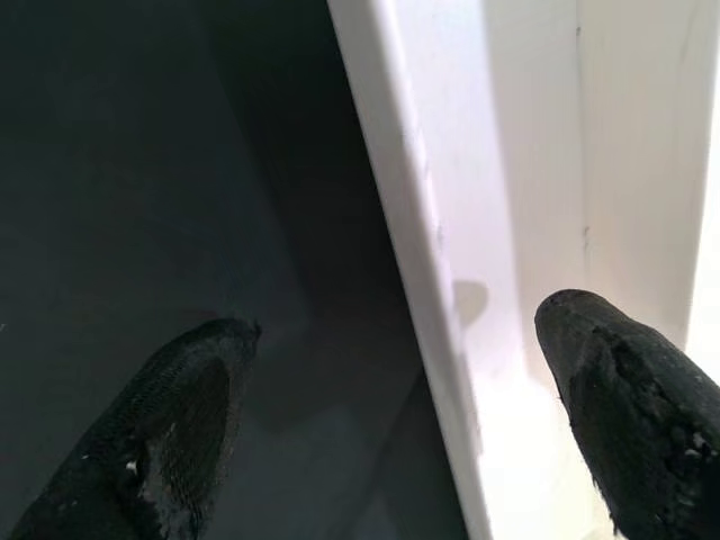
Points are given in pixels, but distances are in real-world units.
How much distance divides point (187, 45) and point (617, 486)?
0.114m

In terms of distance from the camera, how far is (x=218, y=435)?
0.081 metres

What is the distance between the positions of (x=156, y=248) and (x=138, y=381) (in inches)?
1.77

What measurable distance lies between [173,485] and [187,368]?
0.057 feet

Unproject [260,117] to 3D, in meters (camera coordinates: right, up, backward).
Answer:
(-0.023, 0.034, -0.105)

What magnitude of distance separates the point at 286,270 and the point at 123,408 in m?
0.058

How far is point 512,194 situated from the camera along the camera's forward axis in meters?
0.127

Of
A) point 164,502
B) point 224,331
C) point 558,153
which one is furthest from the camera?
point 558,153

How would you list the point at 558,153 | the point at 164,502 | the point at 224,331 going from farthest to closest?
the point at 558,153 > the point at 224,331 > the point at 164,502

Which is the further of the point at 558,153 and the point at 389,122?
the point at 558,153

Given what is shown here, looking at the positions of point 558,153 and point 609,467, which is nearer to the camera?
point 609,467

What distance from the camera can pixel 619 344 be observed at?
71 mm

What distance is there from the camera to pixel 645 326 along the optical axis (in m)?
0.074

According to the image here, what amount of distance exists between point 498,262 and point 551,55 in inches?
2.22

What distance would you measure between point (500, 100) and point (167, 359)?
0.327 feet

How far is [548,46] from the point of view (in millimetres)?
117

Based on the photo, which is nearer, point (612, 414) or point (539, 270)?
point (612, 414)

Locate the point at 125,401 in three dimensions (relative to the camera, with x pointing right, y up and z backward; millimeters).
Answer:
(-34, -20, -67)

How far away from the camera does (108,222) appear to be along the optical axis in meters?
0.103

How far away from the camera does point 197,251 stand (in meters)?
0.110

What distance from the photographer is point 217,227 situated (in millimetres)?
110

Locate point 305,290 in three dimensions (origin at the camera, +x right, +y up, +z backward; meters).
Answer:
(-0.014, -0.007, -0.121)

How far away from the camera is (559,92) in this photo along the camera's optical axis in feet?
0.395
